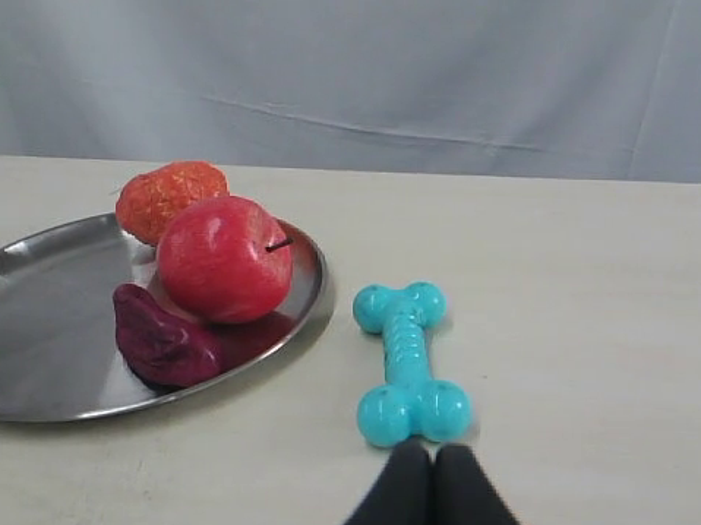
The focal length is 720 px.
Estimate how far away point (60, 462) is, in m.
0.38
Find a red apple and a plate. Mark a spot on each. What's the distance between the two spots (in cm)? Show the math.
Red apple: at (223, 250), depth ≈ 43.3 cm
Plate: at (34, 359), depth ≈ 44.9 cm
Gap in the image plane ≈ 13.7 cm
Depth gap = 44.9 − 43.3 = 1.6 cm
Distance = √(gap in the image plane² + depth gap²) = √(13.7² + 1.6²) = 13.8 cm
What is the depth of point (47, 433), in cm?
39.6
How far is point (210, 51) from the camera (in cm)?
103.2
